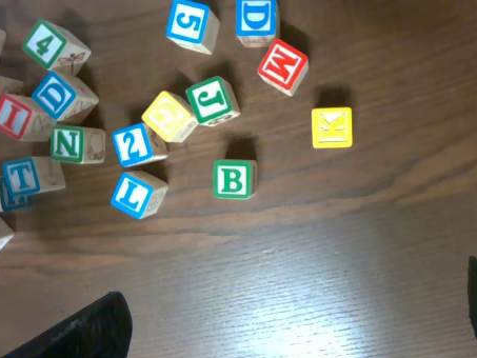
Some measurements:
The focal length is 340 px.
When shrinking the frame from the left edge only, which survives the crop longest, the block at (284, 66) or the yellow cube at (170, 117)? Answer: The block
If this photo were mirrored left-to-right, would the block at (284, 66) then appear to the left of the yellow cube at (170, 117)? Answer: Yes
